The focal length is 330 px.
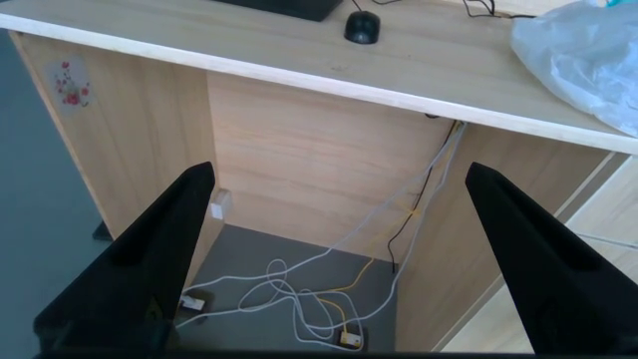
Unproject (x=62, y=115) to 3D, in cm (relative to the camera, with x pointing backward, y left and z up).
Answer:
(-41.3, 32.7, 9.1)

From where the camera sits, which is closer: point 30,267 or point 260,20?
point 260,20

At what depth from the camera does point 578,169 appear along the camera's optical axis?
48.6cm

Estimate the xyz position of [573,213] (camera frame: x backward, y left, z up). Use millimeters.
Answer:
(-479, -364, -38)

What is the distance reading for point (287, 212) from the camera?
4.351ft

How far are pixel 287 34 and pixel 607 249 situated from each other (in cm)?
56.4

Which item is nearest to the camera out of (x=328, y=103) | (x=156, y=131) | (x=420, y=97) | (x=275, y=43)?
(x=420, y=97)

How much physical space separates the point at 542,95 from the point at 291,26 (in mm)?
329

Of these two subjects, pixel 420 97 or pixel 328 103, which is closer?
pixel 420 97

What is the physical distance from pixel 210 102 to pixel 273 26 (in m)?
0.65

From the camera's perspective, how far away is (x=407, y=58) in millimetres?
421

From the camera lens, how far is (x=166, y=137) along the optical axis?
30.85 inches

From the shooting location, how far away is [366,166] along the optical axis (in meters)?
1.10

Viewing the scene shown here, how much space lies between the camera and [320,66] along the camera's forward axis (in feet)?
1.17

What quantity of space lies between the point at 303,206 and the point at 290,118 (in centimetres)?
39.0

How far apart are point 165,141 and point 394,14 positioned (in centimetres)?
57.1

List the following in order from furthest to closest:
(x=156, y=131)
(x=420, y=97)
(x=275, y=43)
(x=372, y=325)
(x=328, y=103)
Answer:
1. (x=372, y=325)
2. (x=328, y=103)
3. (x=156, y=131)
4. (x=275, y=43)
5. (x=420, y=97)

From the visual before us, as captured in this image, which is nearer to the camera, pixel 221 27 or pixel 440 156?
pixel 221 27

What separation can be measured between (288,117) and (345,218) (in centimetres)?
47.2

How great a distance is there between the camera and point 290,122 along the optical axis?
1.04 metres

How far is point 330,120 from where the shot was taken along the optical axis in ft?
3.32

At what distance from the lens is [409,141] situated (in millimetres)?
1014

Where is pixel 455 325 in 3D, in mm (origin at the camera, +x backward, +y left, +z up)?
(-774, -312, -323)
